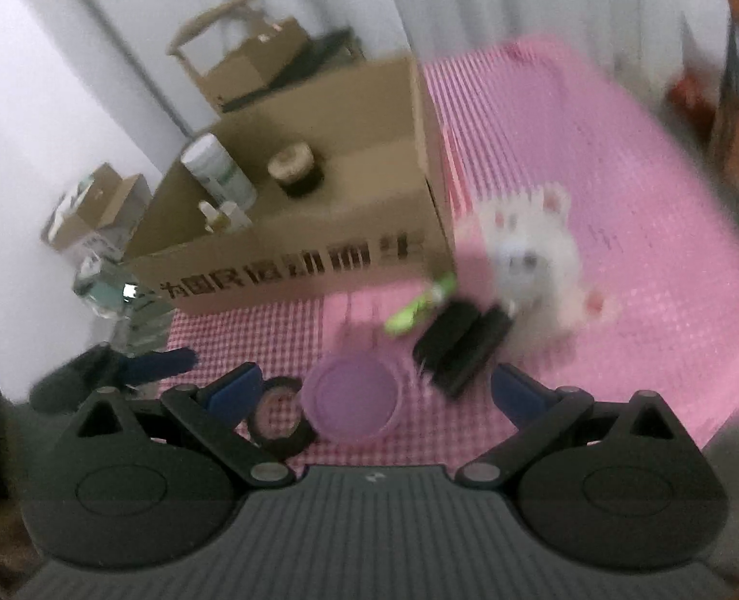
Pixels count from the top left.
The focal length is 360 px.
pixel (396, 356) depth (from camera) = 11.2 in
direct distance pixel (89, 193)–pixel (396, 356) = 58.0 in
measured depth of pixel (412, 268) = 11.7 in
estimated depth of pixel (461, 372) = 9.7 in
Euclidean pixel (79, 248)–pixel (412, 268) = 62.6 in
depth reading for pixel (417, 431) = 9.7 in
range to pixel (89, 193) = 42.6 in
